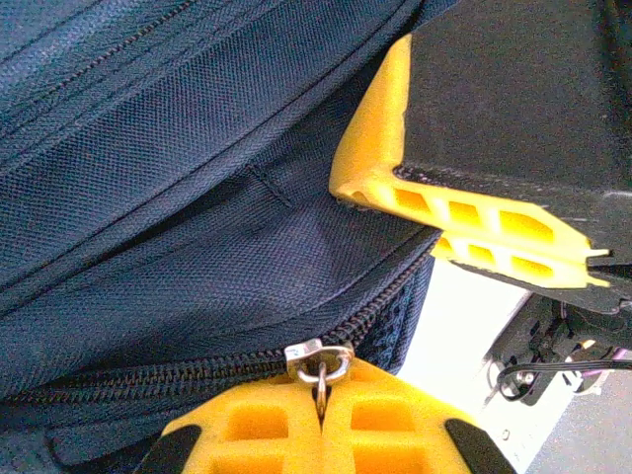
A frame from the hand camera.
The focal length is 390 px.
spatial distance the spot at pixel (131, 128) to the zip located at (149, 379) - 51mm
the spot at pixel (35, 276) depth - 73mm
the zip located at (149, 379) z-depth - 74mm
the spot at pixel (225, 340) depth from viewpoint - 78mm
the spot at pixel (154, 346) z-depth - 76mm
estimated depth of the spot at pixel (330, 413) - 66mm
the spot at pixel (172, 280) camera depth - 76mm
